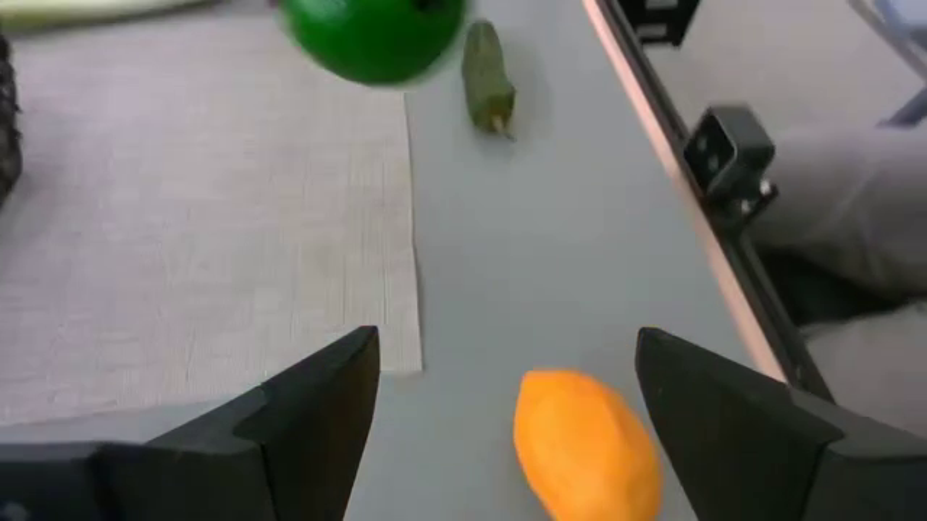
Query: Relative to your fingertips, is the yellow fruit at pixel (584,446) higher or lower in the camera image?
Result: Lower
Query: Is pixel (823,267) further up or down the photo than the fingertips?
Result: Up
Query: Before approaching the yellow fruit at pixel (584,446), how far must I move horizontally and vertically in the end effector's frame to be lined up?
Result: Right by 4 cm, down by 8 cm
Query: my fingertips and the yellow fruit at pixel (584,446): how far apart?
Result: About 10 cm
